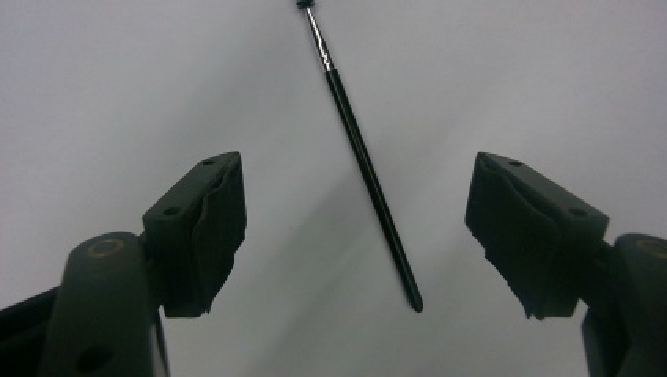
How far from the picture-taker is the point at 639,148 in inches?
6.10

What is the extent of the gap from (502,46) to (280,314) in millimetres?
163

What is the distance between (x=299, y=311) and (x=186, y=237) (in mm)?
105

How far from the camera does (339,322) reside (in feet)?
0.536

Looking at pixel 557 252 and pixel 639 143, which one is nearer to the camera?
pixel 557 252

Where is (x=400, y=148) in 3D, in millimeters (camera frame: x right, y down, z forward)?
(31, -19, 159)

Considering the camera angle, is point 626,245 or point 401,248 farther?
point 401,248

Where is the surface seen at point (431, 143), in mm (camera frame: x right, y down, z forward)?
(45, -21, 158)

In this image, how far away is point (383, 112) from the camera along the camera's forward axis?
158 mm

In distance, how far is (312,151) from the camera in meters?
0.160

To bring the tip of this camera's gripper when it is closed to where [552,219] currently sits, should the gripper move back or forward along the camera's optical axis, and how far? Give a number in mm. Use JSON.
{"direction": "back", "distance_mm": 38}

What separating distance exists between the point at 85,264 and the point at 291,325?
4.54 inches

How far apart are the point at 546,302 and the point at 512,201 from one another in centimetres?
2.5

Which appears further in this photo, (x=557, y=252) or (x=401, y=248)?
(x=401, y=248)

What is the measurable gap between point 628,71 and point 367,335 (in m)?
0.171

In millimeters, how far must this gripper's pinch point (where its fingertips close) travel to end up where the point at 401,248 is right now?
58

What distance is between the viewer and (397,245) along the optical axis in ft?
0.519

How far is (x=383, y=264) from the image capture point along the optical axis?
0.529 feet

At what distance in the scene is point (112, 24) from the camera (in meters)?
0.160

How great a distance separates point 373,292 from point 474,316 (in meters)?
0.049

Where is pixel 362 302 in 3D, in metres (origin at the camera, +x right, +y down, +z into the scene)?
(0.014, 0.054, 0.162)

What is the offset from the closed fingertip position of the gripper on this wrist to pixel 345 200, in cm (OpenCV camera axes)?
(-0.4, 0.3, 4.9)

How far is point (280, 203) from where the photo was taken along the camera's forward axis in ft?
0.531

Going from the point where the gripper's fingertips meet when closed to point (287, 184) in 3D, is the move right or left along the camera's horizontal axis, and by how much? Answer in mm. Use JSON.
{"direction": "left", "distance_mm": 32}

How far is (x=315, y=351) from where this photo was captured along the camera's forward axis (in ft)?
0.539
